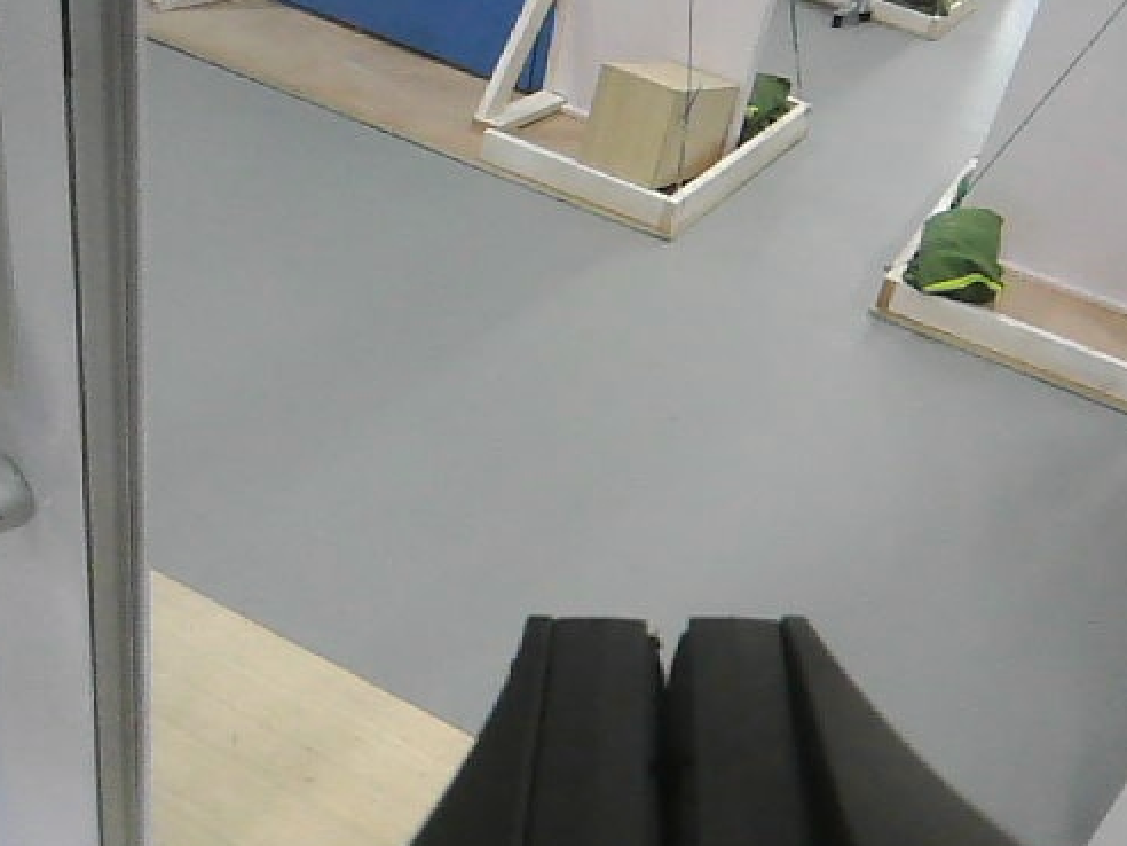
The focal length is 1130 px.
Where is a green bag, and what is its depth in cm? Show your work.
Pixel: (958, 251)
Endpoints: (919, 243), (1000, 261)
Size in pixels = sqrt((1000 - 919)^2 + (261 - 243)^2) = 83 px
Real size ≈ 18.8 cm
Depth = focal length * real size / size in pixels = 1130 * 18.8 / 83 = 256.0 cm
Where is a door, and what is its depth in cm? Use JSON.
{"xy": [24, 299], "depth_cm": 37.8}
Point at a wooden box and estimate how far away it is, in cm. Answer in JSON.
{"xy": [660, 120], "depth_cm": 270.2}
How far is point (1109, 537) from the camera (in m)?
2.034
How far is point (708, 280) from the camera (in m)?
2.595
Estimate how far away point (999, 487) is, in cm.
210.2
